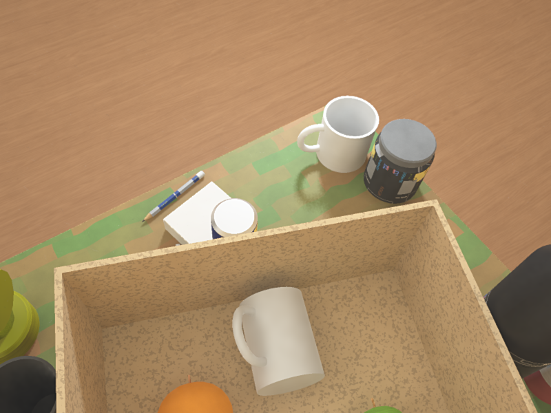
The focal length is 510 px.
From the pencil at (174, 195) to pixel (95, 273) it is 0.243 meters.
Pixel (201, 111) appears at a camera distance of 1.679 meters.
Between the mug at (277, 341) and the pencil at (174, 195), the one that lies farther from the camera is the pencil.
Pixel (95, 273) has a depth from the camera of 0.500 meters.
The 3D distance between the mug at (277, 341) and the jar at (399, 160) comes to 0.286 meters.
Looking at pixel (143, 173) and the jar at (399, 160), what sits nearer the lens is the jar at (399, 160).
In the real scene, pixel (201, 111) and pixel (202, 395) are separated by 1.277 meters, point to point.
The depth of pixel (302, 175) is 0.769 meters.
